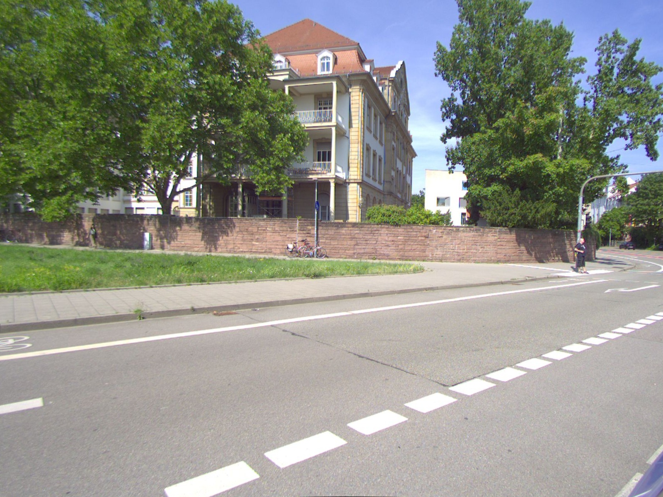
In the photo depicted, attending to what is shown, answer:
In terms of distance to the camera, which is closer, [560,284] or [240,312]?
[240,312]

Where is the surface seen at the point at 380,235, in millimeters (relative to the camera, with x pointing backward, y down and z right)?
(-25128, -768, 3033)

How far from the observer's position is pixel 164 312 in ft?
27.0

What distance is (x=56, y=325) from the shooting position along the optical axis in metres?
7.19

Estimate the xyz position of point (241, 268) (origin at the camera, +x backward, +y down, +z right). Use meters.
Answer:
(-14.99, 0.70, -3.21)

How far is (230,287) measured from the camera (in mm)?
11251

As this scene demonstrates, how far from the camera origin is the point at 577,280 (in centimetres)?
1708

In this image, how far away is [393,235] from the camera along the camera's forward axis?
82.5ft

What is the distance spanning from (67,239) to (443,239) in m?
27.4

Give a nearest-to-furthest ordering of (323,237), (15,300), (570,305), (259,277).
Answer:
(15,300) < (570,305) < (259,277) < (323,237)

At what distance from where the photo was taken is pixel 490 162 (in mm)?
29757

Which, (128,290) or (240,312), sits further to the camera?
(128,290)

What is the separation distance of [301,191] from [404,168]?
25047 mm

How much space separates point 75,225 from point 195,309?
28.0 metres

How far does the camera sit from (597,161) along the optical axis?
89.4 feet

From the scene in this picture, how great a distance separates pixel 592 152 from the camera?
27406mm

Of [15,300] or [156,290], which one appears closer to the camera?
[15,300]

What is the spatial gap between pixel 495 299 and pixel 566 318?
9.12 feet

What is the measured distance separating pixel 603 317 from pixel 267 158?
21.8m

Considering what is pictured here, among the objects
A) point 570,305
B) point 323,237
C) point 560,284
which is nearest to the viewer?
point 570,305

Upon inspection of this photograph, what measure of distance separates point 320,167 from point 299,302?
89.3ft

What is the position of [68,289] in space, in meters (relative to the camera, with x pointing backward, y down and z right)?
(-9.78, 0.91, -6.05)

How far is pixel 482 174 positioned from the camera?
2951 centimetres
